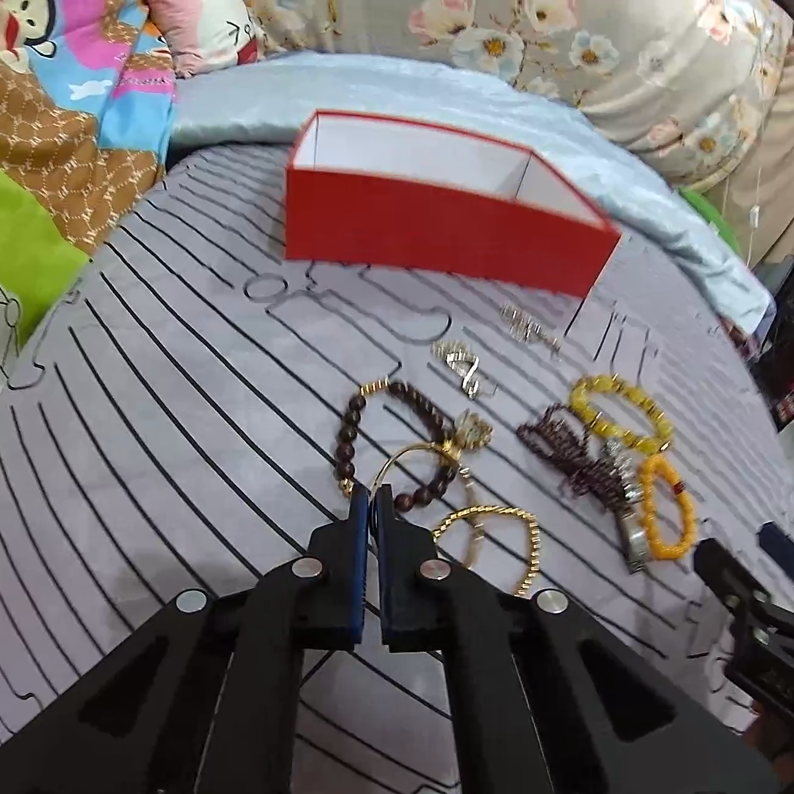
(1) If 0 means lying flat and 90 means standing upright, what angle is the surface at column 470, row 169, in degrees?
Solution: 85
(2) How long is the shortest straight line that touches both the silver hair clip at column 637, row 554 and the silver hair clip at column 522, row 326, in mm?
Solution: 69
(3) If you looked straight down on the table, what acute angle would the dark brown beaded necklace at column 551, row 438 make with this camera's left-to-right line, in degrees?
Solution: 47
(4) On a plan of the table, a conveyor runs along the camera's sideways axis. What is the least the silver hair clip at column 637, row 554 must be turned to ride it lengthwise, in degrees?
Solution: 80
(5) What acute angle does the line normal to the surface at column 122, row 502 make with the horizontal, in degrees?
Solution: 90
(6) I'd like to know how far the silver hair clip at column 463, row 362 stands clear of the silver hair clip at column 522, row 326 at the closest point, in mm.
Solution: 39
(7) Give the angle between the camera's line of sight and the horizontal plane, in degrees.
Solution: 54
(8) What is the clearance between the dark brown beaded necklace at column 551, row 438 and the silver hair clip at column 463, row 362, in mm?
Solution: 23
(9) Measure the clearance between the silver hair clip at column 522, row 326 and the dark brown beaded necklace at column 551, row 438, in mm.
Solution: 55
